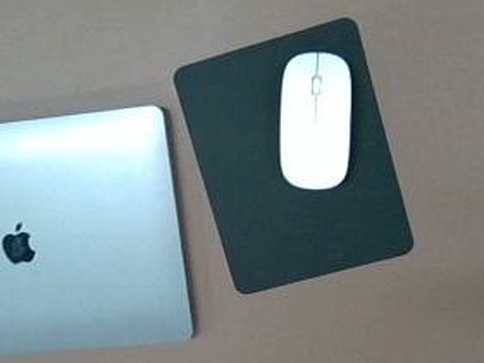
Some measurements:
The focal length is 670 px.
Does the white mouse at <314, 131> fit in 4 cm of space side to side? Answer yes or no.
No.
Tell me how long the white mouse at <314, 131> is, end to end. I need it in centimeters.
11.5 cm.
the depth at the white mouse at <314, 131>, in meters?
0.558 m.
